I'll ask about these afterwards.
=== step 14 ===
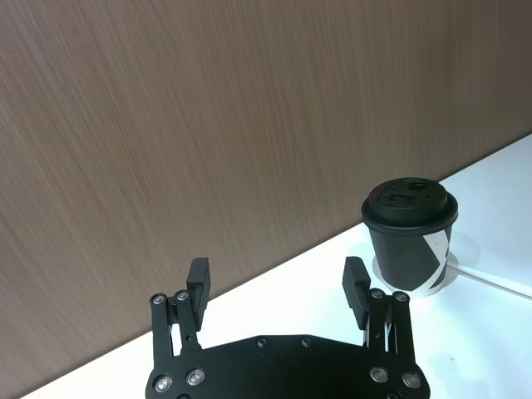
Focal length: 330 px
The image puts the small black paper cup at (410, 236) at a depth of 11.6 inches.
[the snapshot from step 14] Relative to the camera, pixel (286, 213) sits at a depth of 17.2 inches.
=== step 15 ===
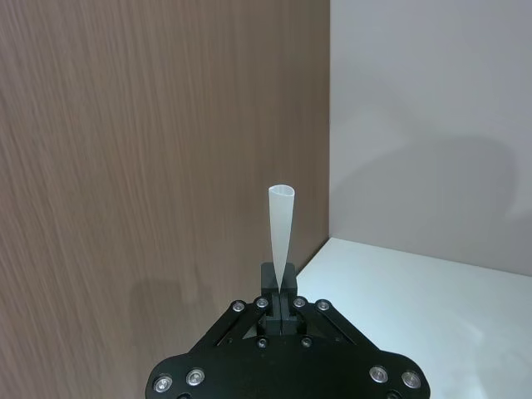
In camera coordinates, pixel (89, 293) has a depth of 10.8 inches.
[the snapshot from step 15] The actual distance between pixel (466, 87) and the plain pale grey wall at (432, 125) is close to 3.1 inches.
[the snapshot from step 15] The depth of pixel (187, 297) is 15.1 inches.
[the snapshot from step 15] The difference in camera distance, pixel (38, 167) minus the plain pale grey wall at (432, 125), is -14.6 inches.
